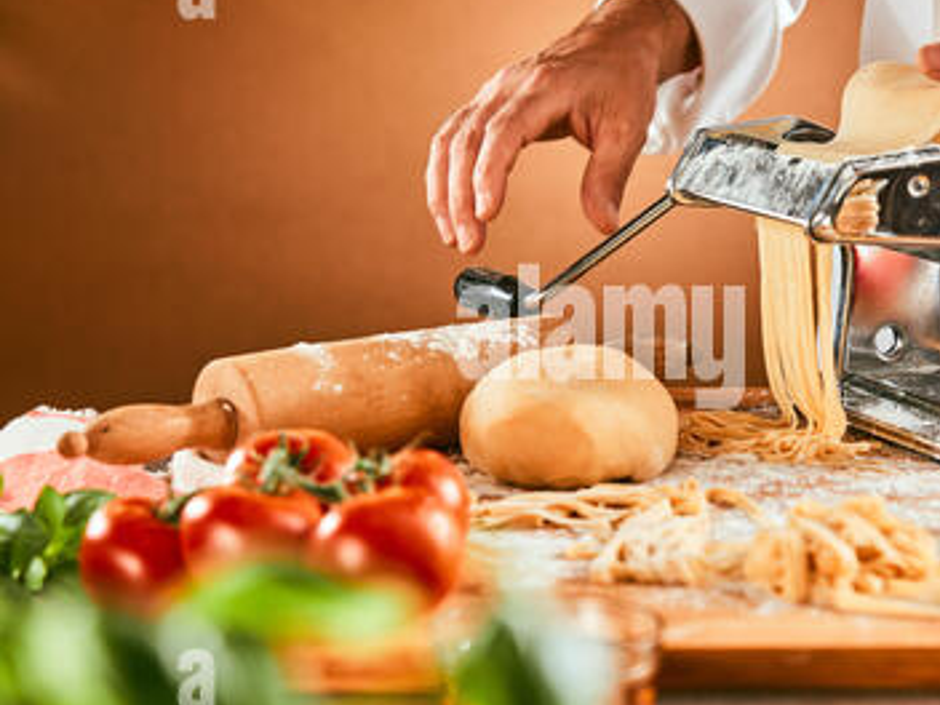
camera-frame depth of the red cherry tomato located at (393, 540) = 69.6 centimetres
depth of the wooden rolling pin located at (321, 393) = 93.4 centimetres
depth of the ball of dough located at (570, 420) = 89.4 centimetres
